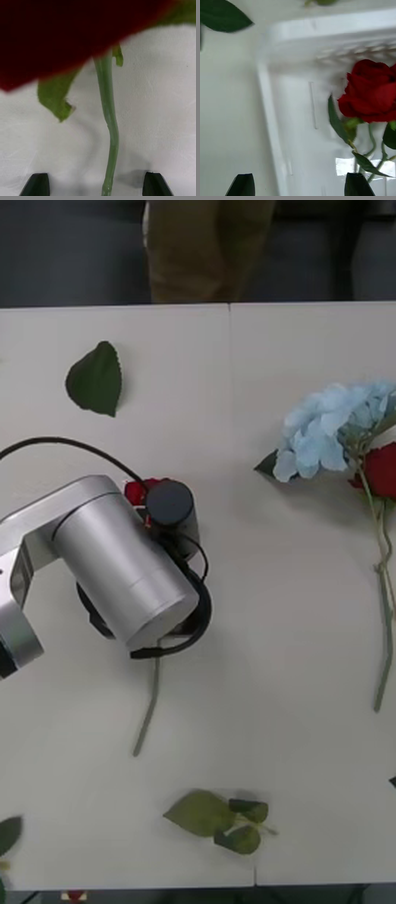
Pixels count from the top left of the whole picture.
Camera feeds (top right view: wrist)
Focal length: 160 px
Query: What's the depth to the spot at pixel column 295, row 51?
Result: 9.5in
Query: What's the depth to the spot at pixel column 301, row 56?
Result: 9.4in
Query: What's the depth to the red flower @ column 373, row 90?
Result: 7.0in
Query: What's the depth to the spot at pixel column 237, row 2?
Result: 8.9in
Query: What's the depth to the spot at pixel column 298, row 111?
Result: 10.0in
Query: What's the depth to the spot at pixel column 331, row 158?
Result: 10.5in
